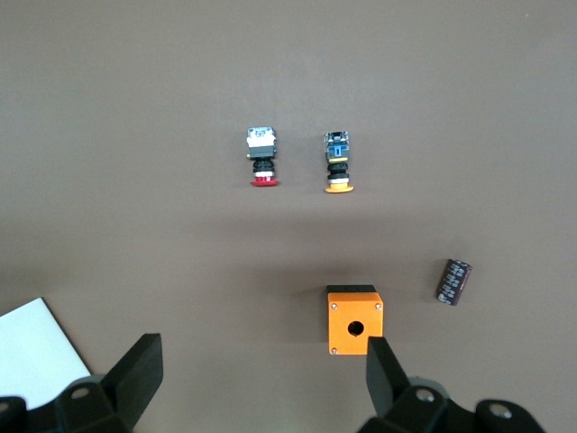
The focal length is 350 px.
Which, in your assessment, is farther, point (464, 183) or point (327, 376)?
point (327, 376)

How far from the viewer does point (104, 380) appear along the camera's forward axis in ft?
0.375

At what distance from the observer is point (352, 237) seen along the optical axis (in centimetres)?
51.4

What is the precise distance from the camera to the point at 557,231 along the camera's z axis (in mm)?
501

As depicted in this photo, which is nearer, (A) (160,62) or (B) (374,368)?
(B) (374,368)

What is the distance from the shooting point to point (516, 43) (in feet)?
1.507

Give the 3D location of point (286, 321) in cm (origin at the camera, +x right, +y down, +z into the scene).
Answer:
(-0.7, 16.1, 54.2)

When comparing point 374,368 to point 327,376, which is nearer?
point 374,368

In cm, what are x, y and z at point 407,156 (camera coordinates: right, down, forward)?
(16.4, -8.6, 49.0)

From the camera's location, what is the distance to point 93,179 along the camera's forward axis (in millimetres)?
514

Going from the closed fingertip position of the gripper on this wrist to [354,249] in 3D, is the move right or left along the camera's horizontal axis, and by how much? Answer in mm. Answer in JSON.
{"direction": "right", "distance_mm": 105}

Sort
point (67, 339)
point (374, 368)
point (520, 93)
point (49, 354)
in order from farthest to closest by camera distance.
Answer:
point (67, 339)
point (49, 354)
point (520, 93)
point (374, 368)

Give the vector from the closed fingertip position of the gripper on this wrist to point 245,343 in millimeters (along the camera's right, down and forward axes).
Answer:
(-61, 138, 387)

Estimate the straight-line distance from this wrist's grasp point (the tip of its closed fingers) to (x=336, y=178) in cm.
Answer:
33.4

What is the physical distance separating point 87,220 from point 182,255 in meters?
0.153

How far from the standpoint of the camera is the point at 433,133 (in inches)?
19.04

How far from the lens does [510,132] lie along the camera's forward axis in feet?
1.572

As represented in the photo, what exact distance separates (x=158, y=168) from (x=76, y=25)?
0.221 metres

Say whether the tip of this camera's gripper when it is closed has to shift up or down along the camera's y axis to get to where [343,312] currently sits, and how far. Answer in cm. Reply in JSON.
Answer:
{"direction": "down", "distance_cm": 6.8}

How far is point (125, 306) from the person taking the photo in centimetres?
54.7

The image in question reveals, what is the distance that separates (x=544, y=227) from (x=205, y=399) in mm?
588

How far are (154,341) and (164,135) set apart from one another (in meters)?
0.413

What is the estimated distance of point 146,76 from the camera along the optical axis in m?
0.485

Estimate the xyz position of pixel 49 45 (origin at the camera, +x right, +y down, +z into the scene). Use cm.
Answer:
(-33.8, -24.1, 48.3)

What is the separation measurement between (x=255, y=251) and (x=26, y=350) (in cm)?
34.7

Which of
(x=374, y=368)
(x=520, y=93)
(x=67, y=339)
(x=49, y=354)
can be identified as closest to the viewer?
(x=374, y=368)

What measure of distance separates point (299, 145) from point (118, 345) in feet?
1.407
